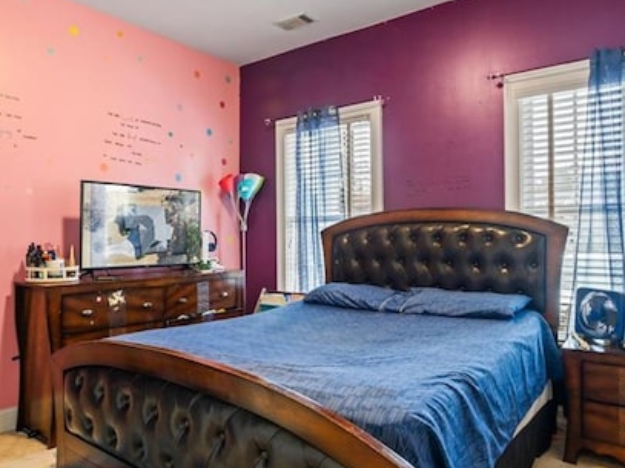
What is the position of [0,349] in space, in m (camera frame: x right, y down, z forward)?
(-1.91, 0.71, 3.04)

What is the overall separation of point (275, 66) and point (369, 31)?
938 mm

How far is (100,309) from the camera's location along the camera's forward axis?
3.11 meters

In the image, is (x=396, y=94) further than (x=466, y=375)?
Yes

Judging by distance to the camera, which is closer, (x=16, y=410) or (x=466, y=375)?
(x=466, y=375)

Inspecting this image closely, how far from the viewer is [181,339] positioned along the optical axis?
2269 millimetres

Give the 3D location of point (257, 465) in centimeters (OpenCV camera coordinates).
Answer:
(-16, 67, 148)

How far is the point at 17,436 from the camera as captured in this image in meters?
2.96

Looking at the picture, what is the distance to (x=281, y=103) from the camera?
177 inches

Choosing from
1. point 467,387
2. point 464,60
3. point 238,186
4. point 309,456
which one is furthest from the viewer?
point 238,186

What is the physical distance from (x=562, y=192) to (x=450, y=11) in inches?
57.3

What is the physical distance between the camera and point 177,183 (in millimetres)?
4151

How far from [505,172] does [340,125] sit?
136 centimetres

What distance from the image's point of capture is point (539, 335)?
269cm

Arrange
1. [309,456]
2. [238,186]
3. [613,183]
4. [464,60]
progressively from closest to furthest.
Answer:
[309,456] → [613,183] → [464,60] → [238,186]

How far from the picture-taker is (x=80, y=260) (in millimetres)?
3244

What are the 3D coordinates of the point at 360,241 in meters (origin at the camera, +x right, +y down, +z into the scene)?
(0.35, 0.06, 3.86)

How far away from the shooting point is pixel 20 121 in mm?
3128

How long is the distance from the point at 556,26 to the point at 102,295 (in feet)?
10.7

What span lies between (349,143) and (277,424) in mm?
2976

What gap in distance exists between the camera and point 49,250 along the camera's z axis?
3.20 metres

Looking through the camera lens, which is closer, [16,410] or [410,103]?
[16,410]

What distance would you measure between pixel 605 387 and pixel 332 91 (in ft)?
9.18
